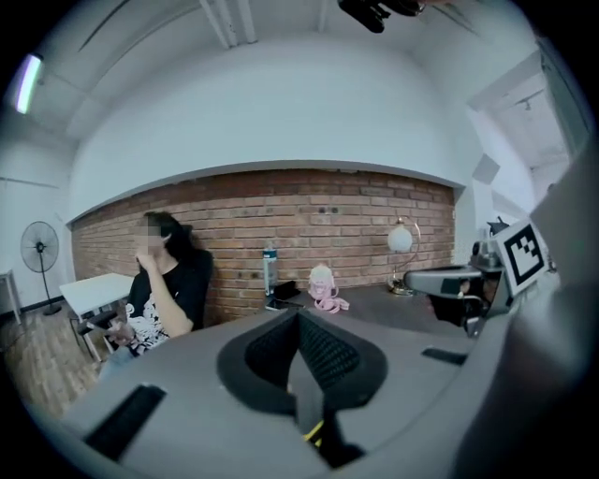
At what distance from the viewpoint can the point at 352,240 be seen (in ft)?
2.505

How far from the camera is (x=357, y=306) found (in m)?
0.553

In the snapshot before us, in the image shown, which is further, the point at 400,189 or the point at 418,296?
the point at 400,189

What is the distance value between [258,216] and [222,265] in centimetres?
35.2

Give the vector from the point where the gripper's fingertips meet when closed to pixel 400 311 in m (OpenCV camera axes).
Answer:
(0.408, 0.236, 0.354)

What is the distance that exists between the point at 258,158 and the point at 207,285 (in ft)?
2.157

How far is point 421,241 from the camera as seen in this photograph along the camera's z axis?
2.547 feet

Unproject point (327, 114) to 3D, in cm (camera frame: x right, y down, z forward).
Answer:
(15.6, -66.5, 59.3)

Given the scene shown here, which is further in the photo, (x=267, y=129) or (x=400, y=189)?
(x=400, y=189)

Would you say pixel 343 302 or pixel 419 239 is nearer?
pixel 343 302

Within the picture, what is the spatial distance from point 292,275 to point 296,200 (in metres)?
0.410

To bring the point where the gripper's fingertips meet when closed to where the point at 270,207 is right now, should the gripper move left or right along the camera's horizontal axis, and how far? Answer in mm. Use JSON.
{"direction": "left", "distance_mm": 158}

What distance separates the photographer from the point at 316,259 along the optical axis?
29.99 inches

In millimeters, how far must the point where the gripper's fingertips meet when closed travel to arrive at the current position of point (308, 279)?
677

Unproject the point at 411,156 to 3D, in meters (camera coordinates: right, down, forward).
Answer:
(0.660, -0.485, 0.618)

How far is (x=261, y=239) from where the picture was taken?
0.751 m

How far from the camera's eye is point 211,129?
0.583m

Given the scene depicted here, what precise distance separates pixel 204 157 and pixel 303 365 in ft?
3.087

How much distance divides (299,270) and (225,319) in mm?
569

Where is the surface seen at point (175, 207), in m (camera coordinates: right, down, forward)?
(-0.786, -0.212, 0.731)

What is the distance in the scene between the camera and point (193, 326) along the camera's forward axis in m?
0.383

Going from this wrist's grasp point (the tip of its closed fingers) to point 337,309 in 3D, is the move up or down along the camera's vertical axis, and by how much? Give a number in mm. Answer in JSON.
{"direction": "down", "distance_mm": 228}

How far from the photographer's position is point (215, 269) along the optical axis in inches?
29.55

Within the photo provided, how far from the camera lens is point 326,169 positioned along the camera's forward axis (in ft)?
2.436

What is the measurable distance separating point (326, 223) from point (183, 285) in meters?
0.733
